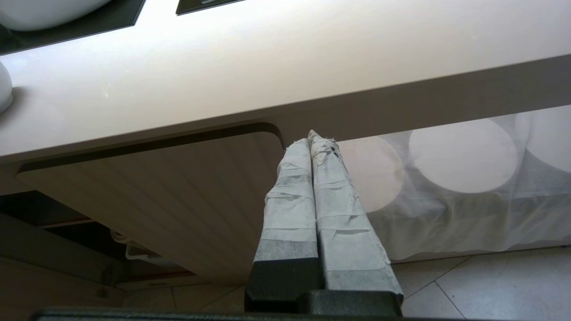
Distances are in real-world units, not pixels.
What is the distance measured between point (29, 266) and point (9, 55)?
599mm

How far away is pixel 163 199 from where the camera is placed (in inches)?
18.84

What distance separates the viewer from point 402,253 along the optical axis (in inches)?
31.68

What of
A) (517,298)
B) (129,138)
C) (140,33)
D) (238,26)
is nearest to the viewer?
(129,138)

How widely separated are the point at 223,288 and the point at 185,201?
0.750 meters

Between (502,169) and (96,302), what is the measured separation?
4.330ft

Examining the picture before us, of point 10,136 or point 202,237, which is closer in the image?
point 10,136

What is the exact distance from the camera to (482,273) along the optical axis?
3.119ft

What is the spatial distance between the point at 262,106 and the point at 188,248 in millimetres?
506

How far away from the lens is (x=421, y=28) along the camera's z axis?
355 mm

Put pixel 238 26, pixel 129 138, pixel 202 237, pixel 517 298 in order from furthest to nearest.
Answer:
pixel 517 298, pixel 202 237, pixel 238 26, pixel 129 138

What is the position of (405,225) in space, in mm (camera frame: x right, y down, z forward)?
(287, 156, 687)

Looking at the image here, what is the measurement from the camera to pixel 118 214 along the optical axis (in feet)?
1.719

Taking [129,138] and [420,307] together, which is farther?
[420,307]

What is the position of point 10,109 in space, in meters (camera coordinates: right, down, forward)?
(-0.419, -0.079, 0.425)

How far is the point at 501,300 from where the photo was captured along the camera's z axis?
0.893 meters

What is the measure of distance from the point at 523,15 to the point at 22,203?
3.921 feet

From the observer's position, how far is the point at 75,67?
0.462 meters

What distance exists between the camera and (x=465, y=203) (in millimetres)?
662

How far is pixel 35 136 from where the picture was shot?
37.4 centimetres

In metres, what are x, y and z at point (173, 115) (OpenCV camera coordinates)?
(-0.138, -0.056, 0.346)

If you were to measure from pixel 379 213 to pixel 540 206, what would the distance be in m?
0.403

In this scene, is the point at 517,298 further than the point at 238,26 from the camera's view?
Yes
